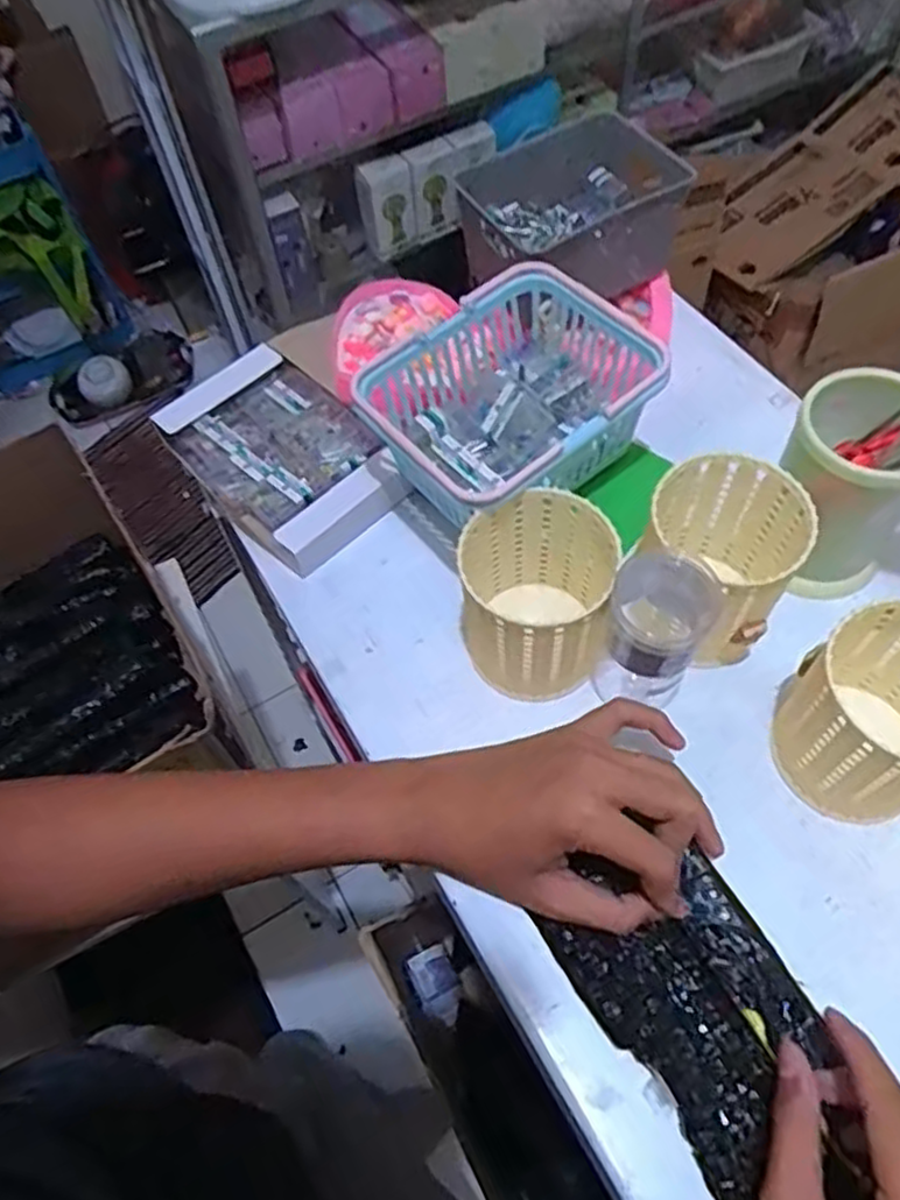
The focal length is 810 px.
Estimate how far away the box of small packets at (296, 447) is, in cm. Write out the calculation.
Edge pixels: (212, 376), (347, 545)
Actual span ~ 15.4 cm
Span in pixels = sqrt((347 - 212)**2 + (545 - 376)**2) = 216 px
Distance = focal length * actual span / span in pixels = 810 * 15.4 / 216 = 57.8 cm
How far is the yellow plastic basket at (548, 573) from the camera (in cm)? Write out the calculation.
Edge pixels: (539, 488), (539, 701)
Actual span ~ 12.2 cm
Span in pixels = 701 - 488 = 213 px
Distance = focal length * actual span / span in pixels = 810 * 12.2 / 213 = 46.4 cm
